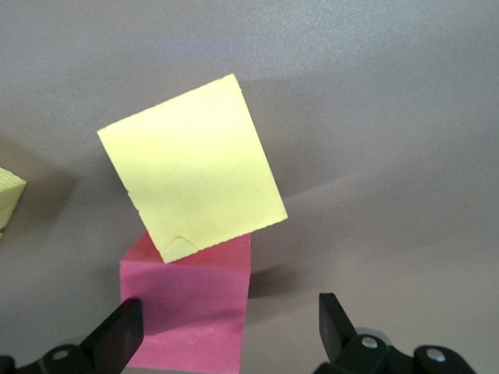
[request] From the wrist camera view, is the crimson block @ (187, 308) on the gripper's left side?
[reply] yep
